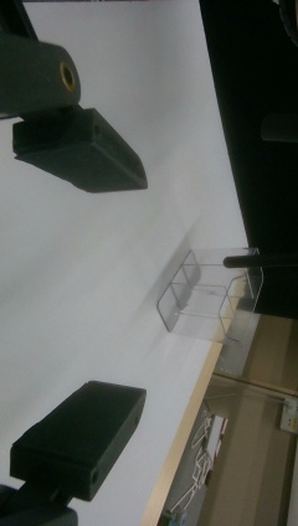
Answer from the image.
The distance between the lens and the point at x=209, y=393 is 170.3cm.
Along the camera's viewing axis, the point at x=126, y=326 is 30.9cm out.
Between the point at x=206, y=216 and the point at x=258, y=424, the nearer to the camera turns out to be the point at x=206, y=216.
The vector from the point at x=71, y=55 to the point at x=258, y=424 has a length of 175.0cm.
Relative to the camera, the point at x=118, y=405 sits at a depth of 8.8cm.
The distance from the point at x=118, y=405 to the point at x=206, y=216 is 41.9cm.
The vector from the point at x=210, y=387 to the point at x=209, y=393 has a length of 3.8cm.
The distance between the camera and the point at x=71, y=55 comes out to 24.0cm.
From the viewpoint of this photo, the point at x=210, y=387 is 171.4cm away.
